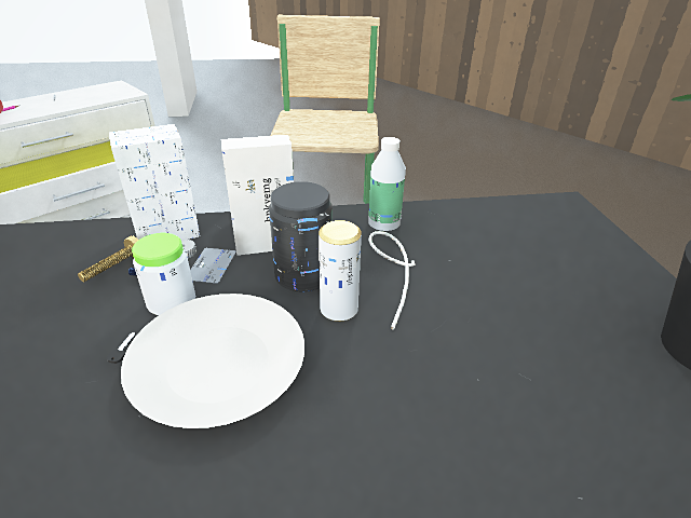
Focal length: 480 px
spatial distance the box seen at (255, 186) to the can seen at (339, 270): 21.0 cm.
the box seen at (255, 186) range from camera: 70.9 cm.
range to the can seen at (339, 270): 59.5 cm.
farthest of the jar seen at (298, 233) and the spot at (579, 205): The spot at (579, 205).
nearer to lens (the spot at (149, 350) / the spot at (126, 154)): The spot at (149, 350).
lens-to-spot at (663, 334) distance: 62.6 cm.
